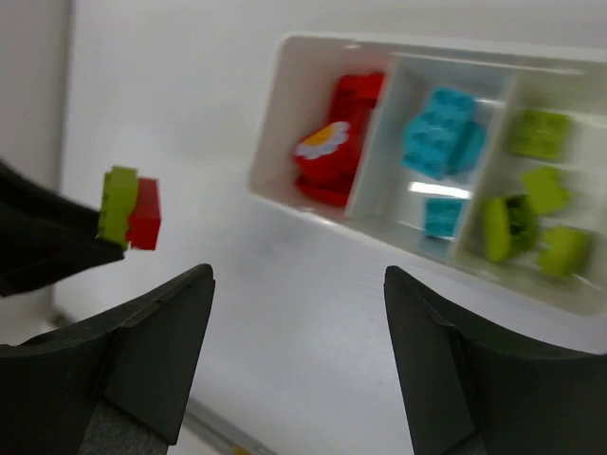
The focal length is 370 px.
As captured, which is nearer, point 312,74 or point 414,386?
point 414,386

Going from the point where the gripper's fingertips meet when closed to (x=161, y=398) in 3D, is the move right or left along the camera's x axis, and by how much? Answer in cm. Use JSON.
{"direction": "left", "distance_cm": 3.5}

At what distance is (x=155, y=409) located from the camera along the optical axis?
0.10 metres

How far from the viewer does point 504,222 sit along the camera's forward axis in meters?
0.26

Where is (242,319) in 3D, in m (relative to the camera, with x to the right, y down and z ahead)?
(-0.086, 0.118, 0.462)

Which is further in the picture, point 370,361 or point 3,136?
point 3,136

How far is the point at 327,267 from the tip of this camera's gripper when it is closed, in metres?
0.25

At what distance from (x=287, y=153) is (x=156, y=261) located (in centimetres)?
31.8

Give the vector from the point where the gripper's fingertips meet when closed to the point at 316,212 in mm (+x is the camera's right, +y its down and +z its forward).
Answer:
(9, -29, 153)

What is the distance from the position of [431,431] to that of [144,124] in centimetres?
59.5

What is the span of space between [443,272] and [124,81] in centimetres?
59.2

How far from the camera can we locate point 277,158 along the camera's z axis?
13.66 inches

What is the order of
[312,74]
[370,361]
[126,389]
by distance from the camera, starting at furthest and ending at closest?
1. [370,361]
2. [312,74]
3. [126,389]

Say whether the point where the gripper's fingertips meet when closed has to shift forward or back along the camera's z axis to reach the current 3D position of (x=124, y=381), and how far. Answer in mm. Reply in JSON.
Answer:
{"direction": "back", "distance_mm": 68}

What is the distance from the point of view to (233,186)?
467 mm

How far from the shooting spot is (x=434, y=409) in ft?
0.29

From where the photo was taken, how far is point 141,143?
574 millimetres

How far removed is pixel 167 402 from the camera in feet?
0.34

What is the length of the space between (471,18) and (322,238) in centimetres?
24.1

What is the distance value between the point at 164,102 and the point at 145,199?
0.30m

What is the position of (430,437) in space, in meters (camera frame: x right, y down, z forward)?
(0.029, 0.053, 0.092)

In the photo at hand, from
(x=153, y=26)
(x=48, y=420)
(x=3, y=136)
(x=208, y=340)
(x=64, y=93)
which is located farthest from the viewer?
(x=64, y=93)

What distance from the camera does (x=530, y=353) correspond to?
0.06 meters

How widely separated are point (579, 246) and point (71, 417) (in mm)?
279

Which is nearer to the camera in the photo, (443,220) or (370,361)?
(443,220)

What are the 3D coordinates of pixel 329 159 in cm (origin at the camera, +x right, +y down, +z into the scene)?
(1.6, -5.8, 33.4)

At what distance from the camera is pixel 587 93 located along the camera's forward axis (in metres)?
0.23
